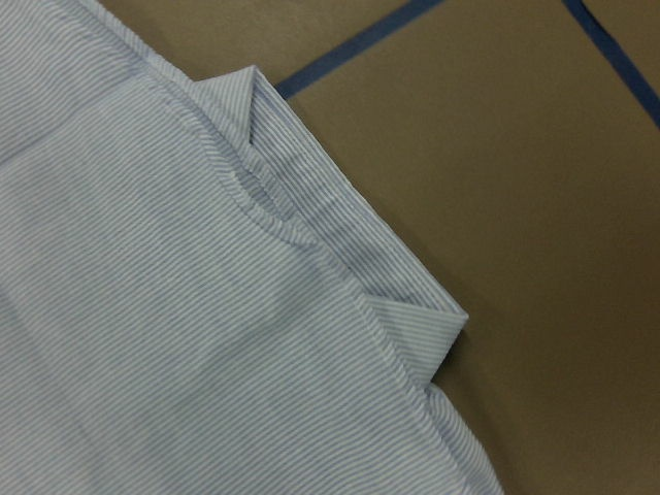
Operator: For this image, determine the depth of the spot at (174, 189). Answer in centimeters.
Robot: 23.6 cm
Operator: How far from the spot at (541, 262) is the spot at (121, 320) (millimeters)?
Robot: 205 mm
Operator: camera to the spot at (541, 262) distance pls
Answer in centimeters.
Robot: 23.3 cm
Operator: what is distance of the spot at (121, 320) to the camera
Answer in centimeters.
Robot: 22.7 cm
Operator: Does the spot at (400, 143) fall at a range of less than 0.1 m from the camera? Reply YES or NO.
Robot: NO
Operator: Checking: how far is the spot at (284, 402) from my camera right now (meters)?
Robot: 0.223 m
